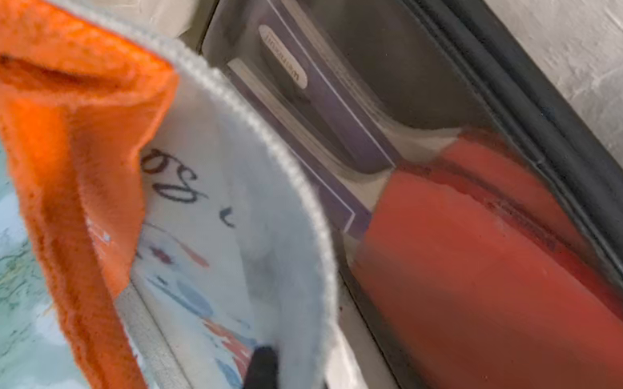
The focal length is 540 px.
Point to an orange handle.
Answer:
[61,134]

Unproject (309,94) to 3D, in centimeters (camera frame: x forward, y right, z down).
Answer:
(24.8, -0.1, -4.5)

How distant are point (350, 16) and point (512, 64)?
6.3 centimetres

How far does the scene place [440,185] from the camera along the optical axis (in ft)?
0.712

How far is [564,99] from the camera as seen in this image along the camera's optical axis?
0.560ft

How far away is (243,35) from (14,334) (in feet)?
0.570

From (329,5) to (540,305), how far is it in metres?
0.129

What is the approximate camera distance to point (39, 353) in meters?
0.268

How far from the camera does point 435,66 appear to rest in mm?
187

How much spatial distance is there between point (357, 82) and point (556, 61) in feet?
0.248

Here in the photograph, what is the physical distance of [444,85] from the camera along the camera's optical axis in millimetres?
190

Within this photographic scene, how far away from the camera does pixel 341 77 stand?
229 mm

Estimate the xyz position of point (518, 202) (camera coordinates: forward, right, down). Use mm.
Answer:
(194, 70, 0)

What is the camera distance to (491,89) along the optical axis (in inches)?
6.76

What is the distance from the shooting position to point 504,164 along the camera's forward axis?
19.2cm
